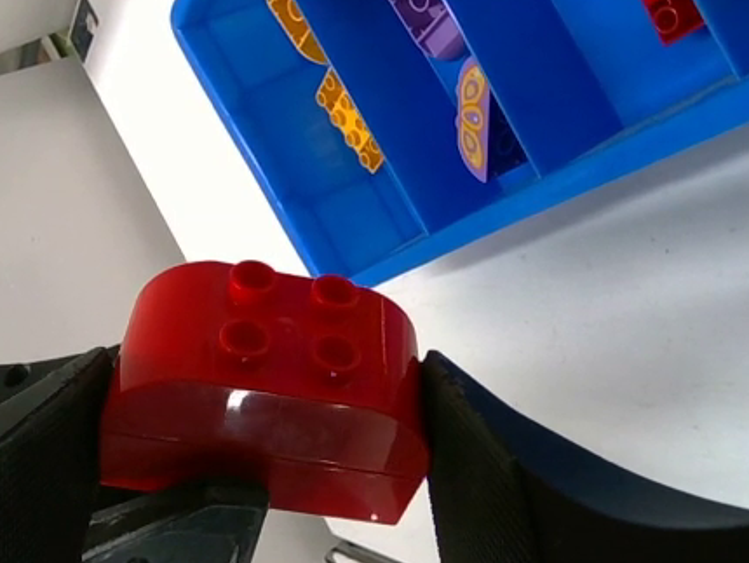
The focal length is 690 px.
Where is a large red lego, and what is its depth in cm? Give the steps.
Position in the image: (258, 375)
Edges: (116, 365), (417, 405)
Apparent size = √((417 − 116)² + (405 − 365)²) = 304 px
Real size ≈ 5.6 cm
Distance from the camera = focal length × real size ÷ apparent size = 690 × 5.6 ÷ 304 = 12.7 cm
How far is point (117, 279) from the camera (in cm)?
85.4
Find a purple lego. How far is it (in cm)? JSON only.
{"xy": [418, 2], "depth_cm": 32.7}
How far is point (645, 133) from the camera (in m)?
0.20
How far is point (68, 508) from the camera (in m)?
0.12
